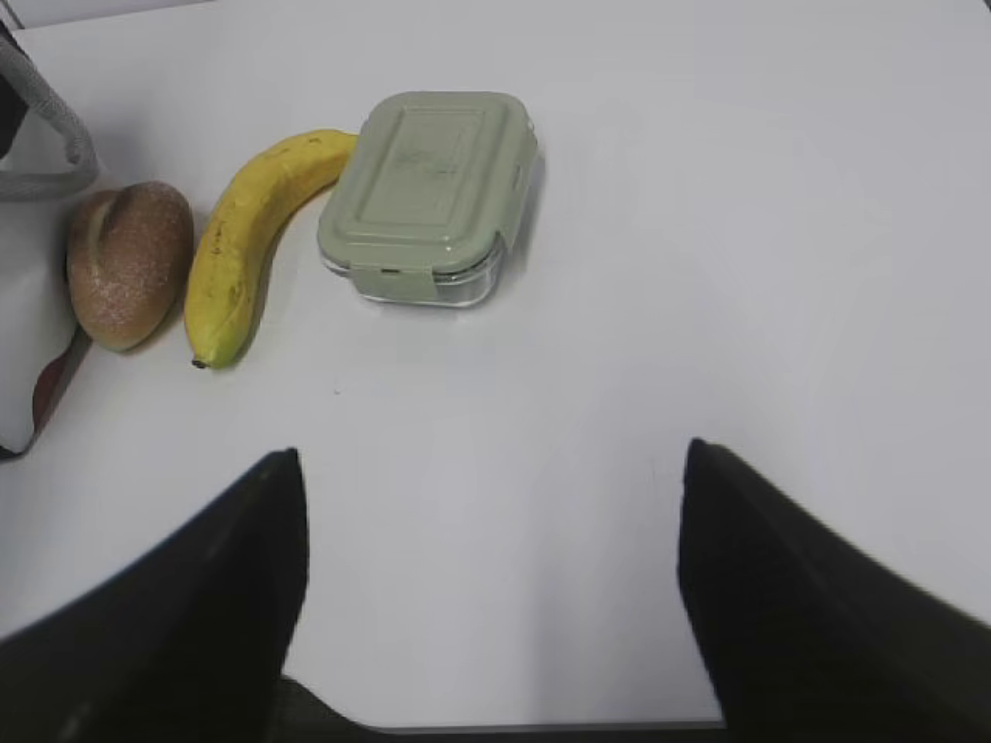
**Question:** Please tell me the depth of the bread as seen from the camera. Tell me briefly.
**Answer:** 43.2 cm, roughly.

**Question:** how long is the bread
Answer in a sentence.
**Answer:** That's around 9.7 cm.

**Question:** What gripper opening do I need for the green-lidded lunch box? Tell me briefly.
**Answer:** Just about 10.5 cm.

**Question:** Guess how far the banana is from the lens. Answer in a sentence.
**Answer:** It's roughly 48.7 cm from the lens.

